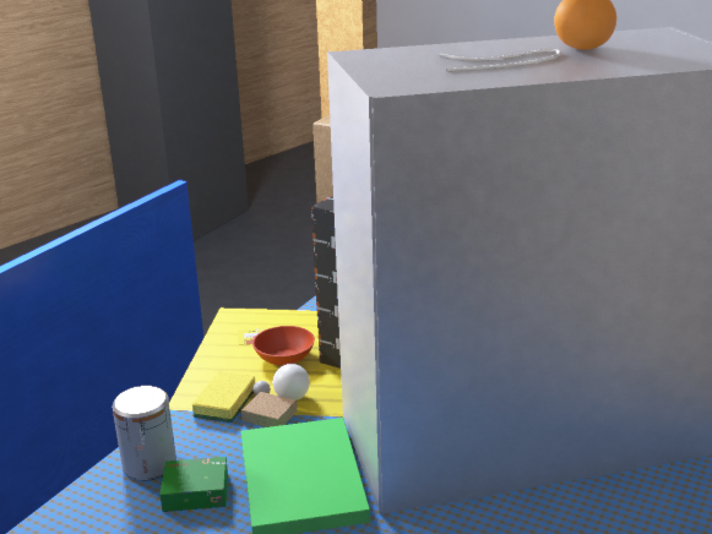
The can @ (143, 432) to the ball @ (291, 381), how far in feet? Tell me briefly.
Close to 0.8 feet.

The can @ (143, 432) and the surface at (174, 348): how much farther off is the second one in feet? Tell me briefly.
Approximately 2.5 feet.

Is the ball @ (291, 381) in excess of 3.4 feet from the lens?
yes

